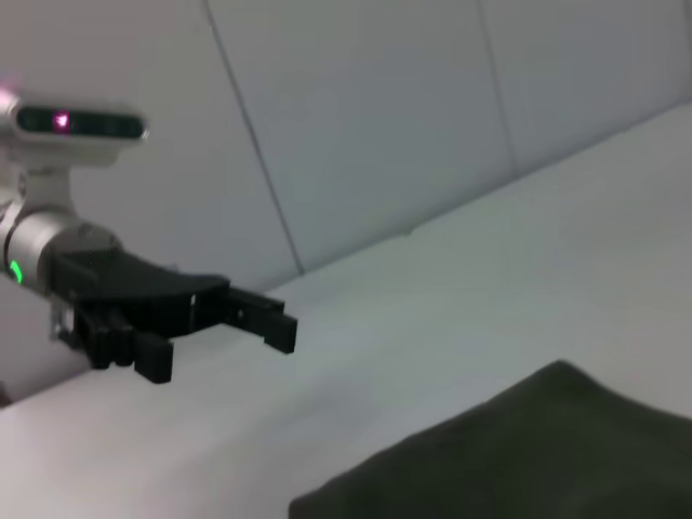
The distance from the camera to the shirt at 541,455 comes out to 42.2 centimetres.
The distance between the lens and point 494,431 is 45.5 centimetres.
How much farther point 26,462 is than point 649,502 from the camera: 28.0 centimetres.
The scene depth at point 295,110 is 86.8 centimetres.
